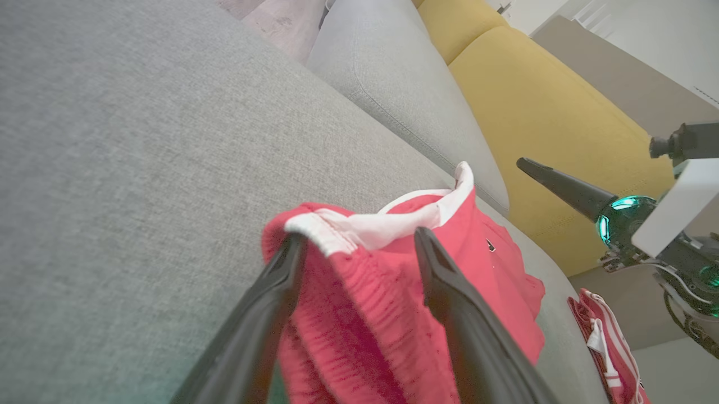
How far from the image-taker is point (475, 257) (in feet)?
0.663

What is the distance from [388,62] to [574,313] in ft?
1.873

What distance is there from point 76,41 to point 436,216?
0.219 meters

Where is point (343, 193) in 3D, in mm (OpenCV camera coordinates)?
(-11, -15, 189)

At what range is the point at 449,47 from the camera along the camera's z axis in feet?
4.841

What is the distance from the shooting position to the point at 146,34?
0.156 meters

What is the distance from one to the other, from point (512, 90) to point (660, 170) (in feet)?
1.816

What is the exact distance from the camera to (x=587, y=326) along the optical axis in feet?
1.287

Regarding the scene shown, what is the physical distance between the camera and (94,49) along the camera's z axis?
0.419 ft

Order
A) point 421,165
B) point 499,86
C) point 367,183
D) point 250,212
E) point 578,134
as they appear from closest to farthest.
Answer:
point 250,212
point 367,183
point 421,165
point 578,134
point 499,86

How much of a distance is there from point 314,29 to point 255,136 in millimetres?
1512

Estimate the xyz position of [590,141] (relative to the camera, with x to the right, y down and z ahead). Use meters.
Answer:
(0.588, -0.186, 0.681)

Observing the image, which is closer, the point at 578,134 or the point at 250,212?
the point at 250,212

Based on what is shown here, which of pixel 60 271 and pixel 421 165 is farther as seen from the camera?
pixel 421 165

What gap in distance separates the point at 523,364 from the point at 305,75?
28.8 cm

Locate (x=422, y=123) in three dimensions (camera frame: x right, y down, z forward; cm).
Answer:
(12.2, -17.8, 53.5)

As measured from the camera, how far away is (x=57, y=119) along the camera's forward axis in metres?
0.101

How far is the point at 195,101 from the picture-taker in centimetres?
15.0

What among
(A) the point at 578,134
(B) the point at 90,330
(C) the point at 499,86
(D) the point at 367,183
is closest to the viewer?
(B) the point at 90,330

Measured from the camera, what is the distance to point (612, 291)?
2.488 feet

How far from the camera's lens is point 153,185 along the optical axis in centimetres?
11.3

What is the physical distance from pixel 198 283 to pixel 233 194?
0.047 metres

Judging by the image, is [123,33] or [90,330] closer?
[90,330]
